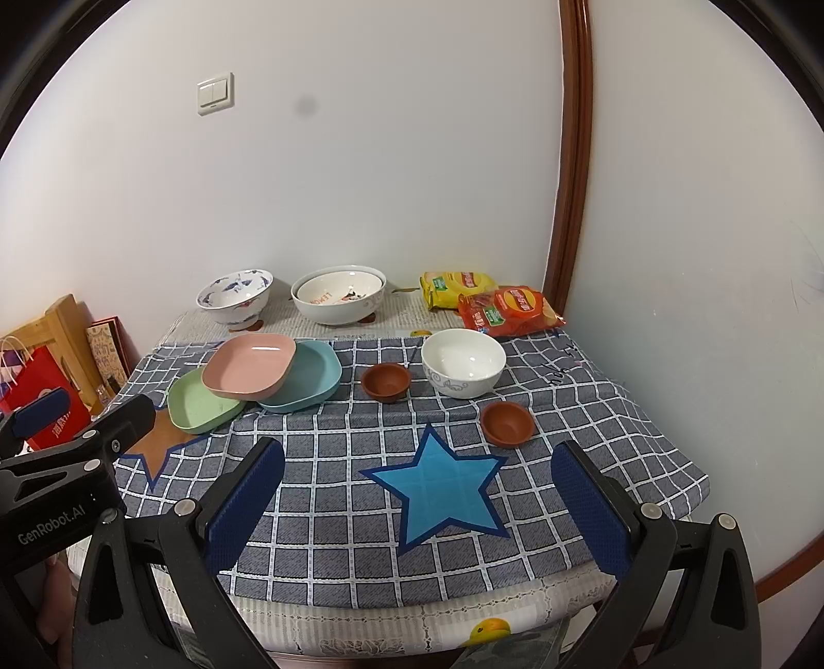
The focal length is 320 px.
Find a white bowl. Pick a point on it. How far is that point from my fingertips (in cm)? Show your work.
Where the fingertips would meet: pixel (420, 437), depth ≈ 12.9 cm
White bowl: pixel (462, 368), depth ≈ 48.9 cm
Ahead = object depth - fingertip depth = 48.9 - 12.9 = 36.0 cm
Right of the fingertips ≈ 6.7 cm
Down from the fingertips ≈ -0.8 cm
Distance = √(ahead² + right² + down²) = √(36.0² + 6.7² + (-0.8)²) = 36.6 cm
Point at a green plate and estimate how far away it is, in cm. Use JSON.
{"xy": [201, 404], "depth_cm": 41.9}
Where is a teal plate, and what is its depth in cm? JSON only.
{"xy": [306, 378], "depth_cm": 48.3}
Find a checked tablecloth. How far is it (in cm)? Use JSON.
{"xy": [360, 514], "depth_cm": 30.4}
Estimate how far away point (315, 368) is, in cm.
50.3
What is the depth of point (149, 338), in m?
0.697
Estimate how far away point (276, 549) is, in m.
0.260
